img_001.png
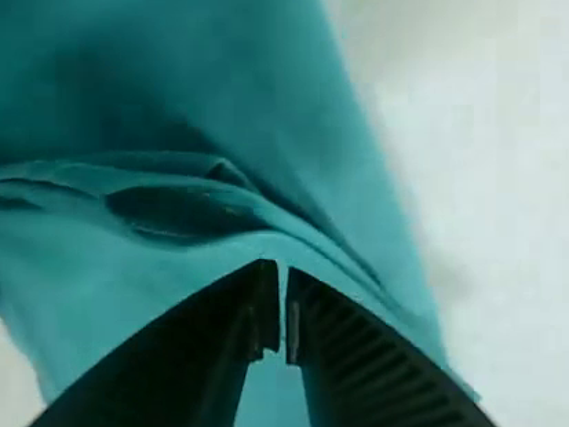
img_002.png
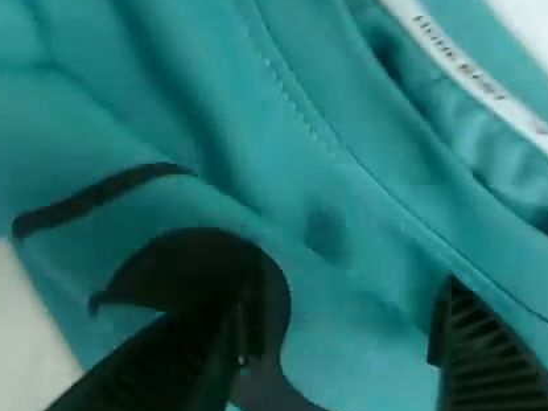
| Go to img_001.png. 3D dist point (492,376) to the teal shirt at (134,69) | 5 in |
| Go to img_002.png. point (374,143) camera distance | 6 in |
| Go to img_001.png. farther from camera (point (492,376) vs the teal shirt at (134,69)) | point (492,376) |
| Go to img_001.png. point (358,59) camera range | 6 in |
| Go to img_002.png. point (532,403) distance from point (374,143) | 3 in |
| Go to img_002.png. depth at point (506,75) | 6 in |
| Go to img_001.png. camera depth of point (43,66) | 6 in |
